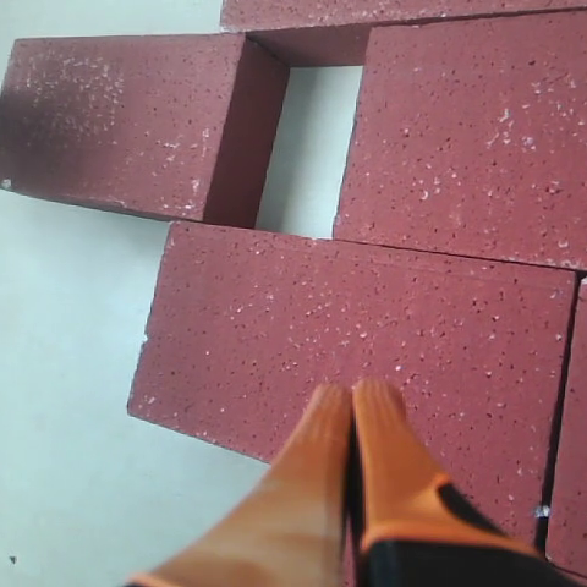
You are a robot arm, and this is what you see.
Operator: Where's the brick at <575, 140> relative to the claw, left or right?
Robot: That's right.
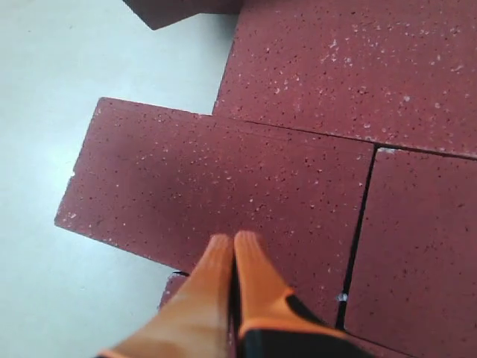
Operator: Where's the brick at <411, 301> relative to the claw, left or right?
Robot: That's right.
